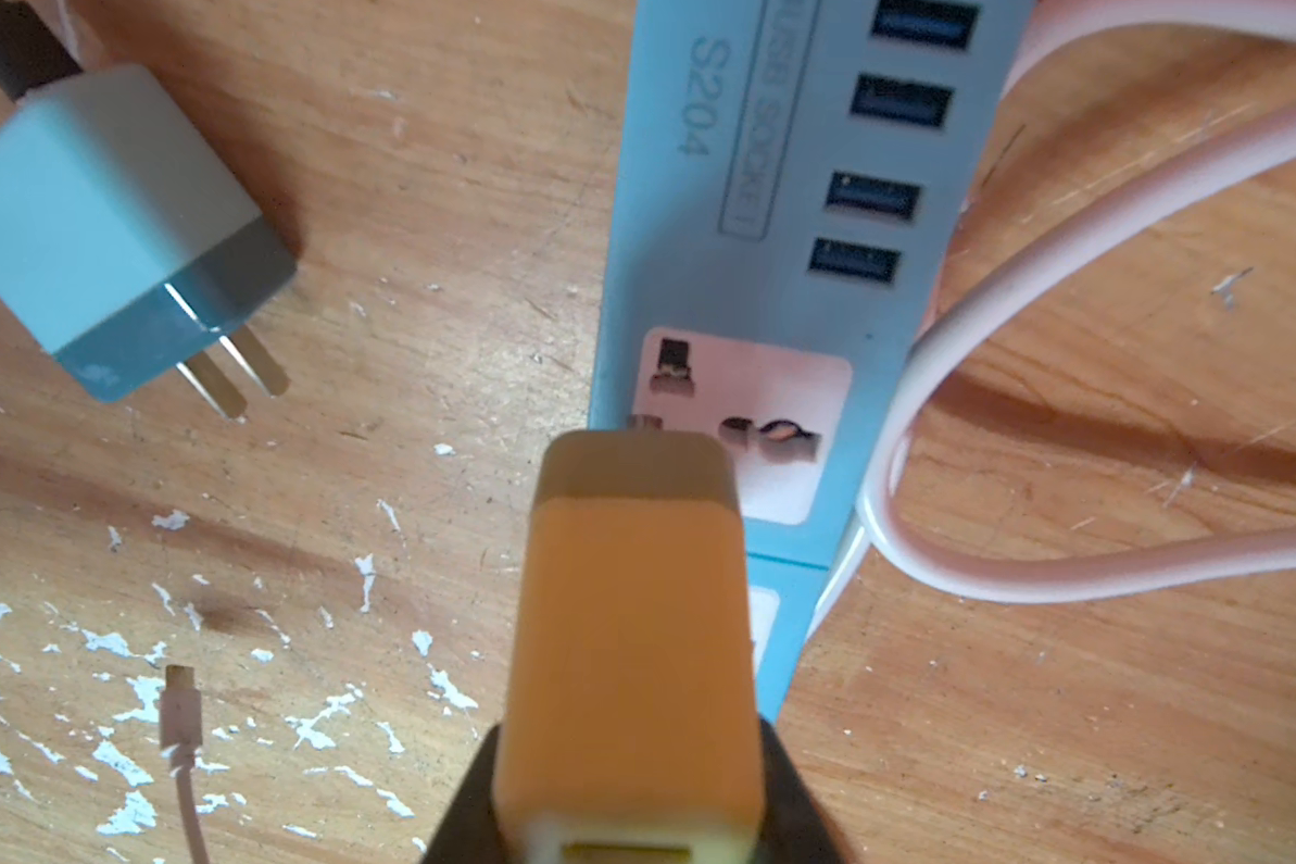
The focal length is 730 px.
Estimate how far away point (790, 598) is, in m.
0.141
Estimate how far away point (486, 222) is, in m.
0.146
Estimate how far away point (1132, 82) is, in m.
0.122
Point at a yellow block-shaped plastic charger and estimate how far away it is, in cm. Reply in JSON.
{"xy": [627, 766], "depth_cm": 6.9}
